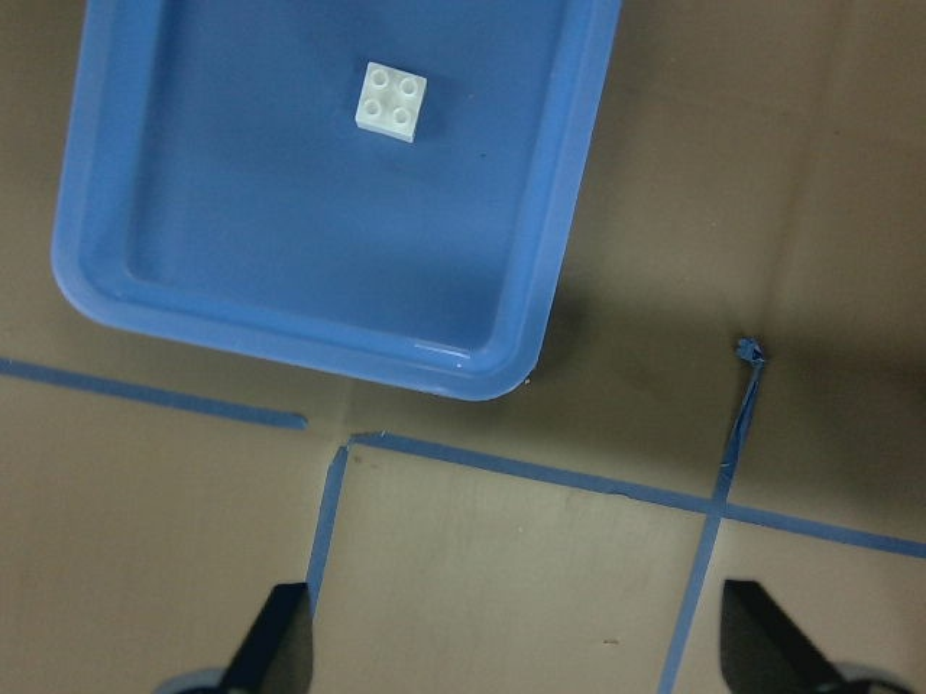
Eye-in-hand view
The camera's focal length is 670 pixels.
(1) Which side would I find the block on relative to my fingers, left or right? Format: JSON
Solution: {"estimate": "left"}
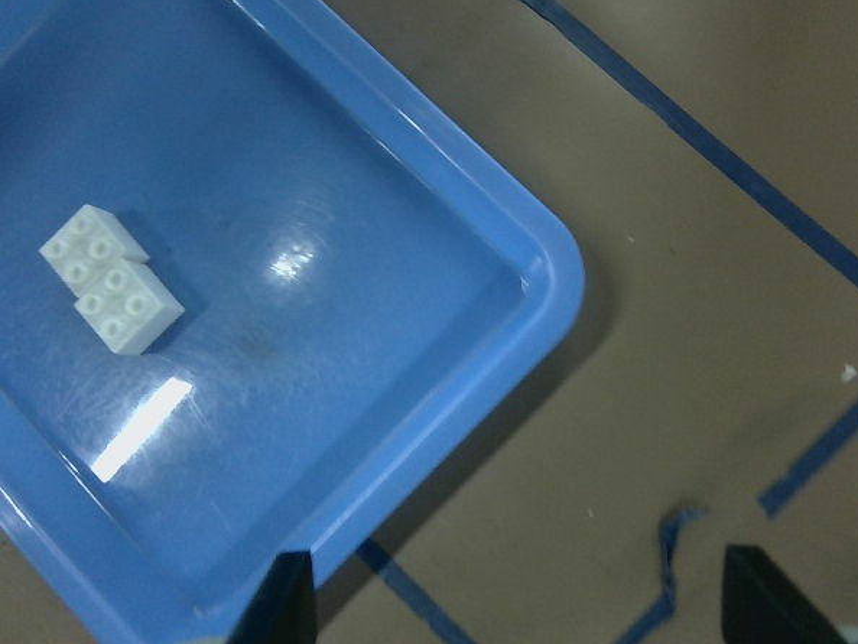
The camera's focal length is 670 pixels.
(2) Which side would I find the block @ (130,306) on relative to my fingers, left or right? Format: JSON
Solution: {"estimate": "left"}
